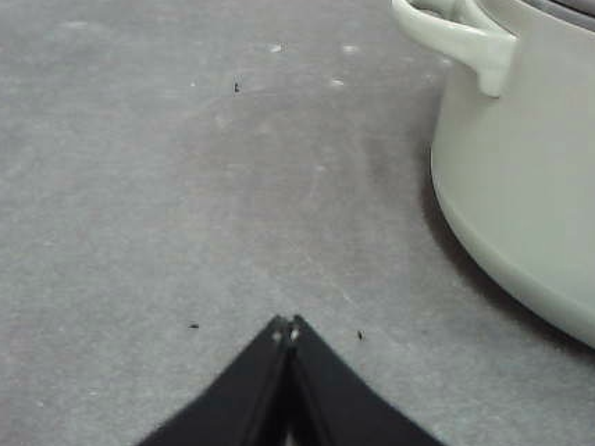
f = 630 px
What's the distance to the point at 466,127 from the camera position, in mm? Leave out the unit.
=> 270
How far away does the pot at 584,193 sit from the point where this was shot, in mm? Leave out the unit.
=> 222
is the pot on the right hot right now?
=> I can't tell the pot's temperature from a photo.
how far the point at 381,285 from the pot at 584,193
Give it in mm. Leave out the unit.
=> 105
How much farther off is the point at 118,186 than the point at 473,15, in mm? Leave out the unit.
=> 105
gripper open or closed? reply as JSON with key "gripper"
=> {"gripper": "closed"}
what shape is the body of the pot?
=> It's round, with curved sides.
